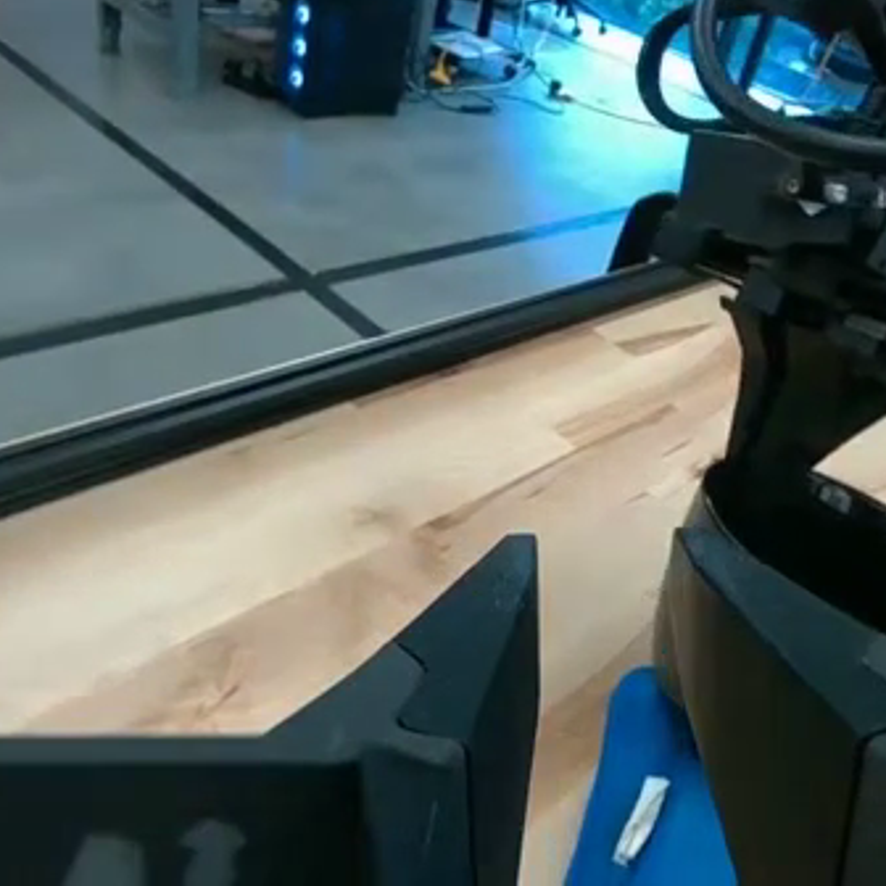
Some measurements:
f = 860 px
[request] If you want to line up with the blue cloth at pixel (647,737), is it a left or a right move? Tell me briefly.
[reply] Right!
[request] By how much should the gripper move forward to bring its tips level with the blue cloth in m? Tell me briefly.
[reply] Around 0.165 meters to go.
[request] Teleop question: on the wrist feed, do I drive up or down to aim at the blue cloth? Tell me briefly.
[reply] Direction: down.
